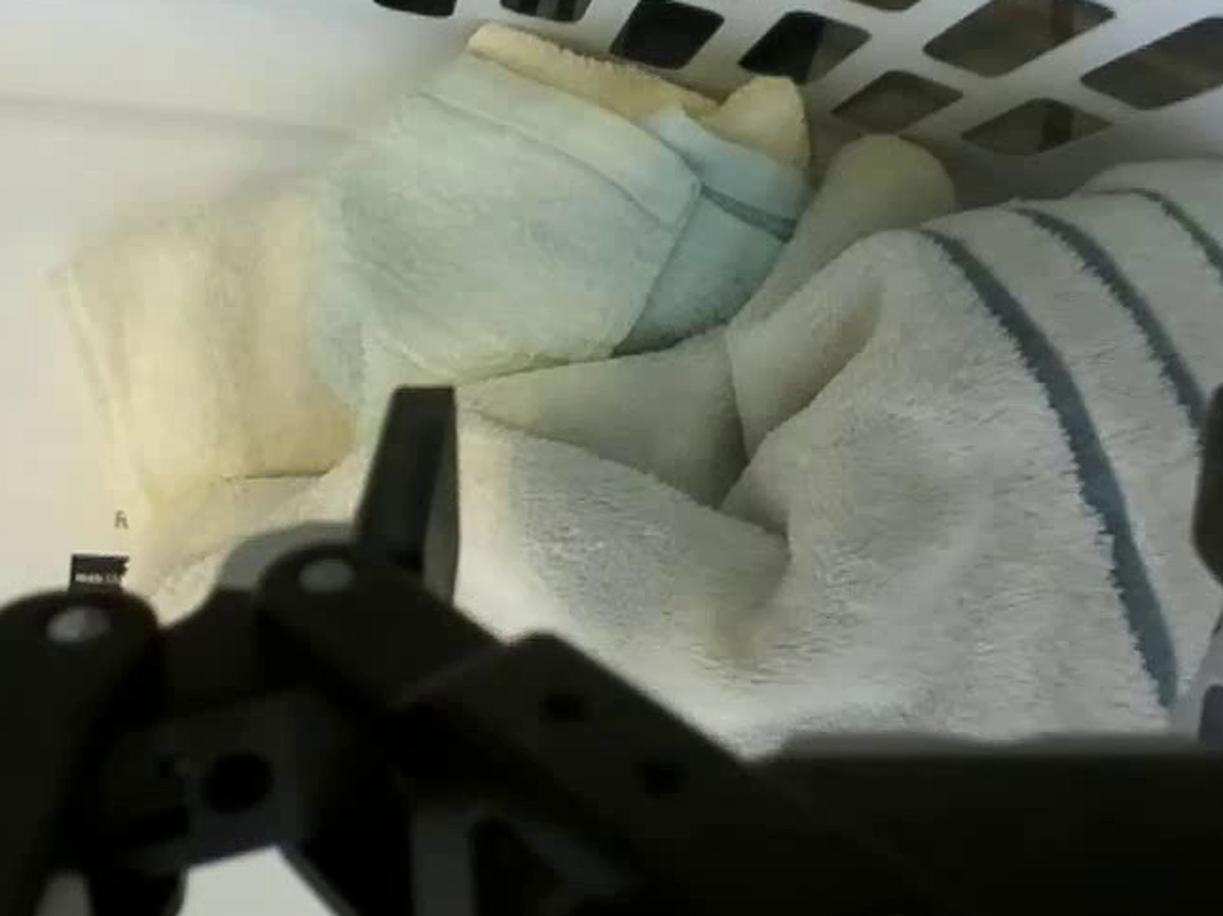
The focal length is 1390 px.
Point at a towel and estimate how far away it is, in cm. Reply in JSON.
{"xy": [547, 224], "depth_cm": 34.4}
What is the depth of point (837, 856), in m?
0.076
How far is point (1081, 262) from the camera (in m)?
0.293
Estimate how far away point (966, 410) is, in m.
0.286
